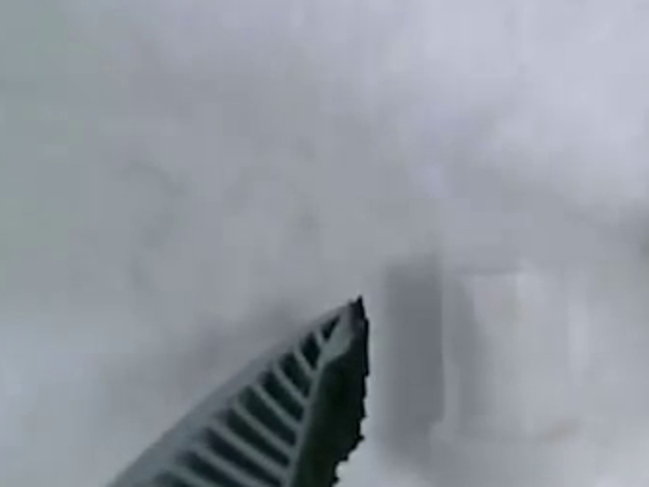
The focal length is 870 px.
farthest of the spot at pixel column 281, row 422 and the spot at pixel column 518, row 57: spot at pixel column 518, row 57
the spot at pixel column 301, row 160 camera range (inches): 5.2
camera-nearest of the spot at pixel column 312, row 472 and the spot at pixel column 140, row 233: spot at pixel column 312, row 472
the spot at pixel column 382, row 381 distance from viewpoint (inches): 5.3
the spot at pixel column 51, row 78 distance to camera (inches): 5.4
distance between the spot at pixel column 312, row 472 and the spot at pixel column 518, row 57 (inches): 2.6
